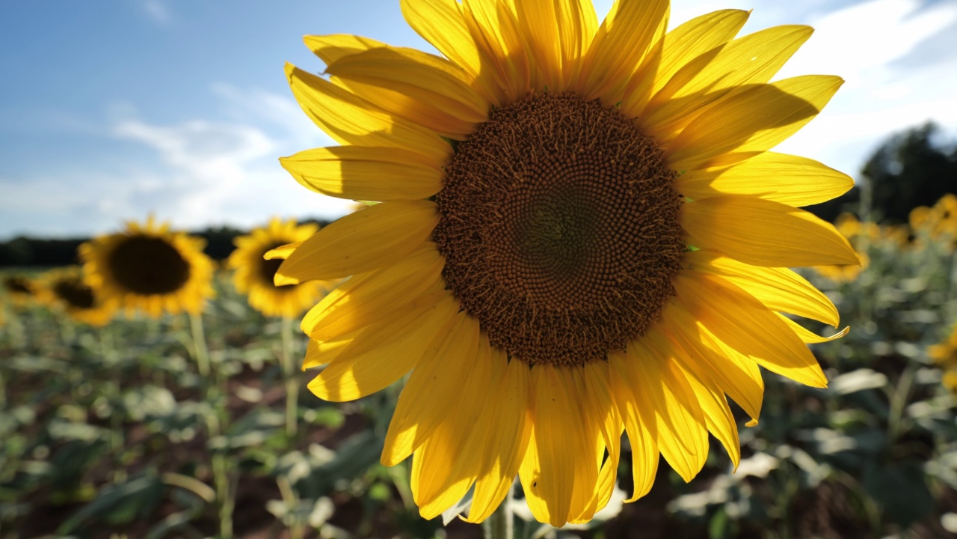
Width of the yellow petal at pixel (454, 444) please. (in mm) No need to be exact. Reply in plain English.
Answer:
The yellow petal at pixel (454, 444): about 26 millimetres.
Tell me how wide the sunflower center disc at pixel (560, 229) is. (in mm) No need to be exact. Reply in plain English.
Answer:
116 millimetres, roughly.
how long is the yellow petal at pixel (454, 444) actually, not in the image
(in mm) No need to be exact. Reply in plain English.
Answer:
Around 87 millimetres, longest side.
